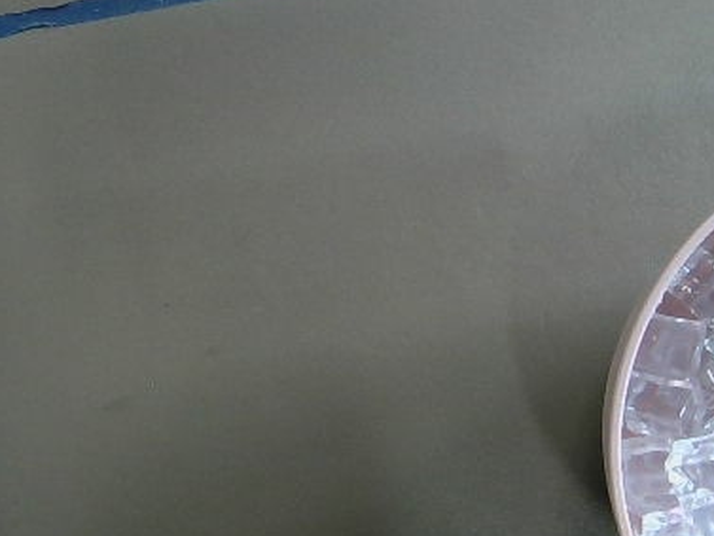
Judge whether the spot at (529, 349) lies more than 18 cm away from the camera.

yep

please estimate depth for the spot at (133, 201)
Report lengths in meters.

The depth is 0.375 m.

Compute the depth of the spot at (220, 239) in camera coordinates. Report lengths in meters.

Maybe 0.374 m.

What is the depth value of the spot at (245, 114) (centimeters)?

It's about 37.5 cm away.

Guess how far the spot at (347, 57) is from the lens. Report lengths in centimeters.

37.6 cm.

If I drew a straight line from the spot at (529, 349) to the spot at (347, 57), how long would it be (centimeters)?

14.5 cm

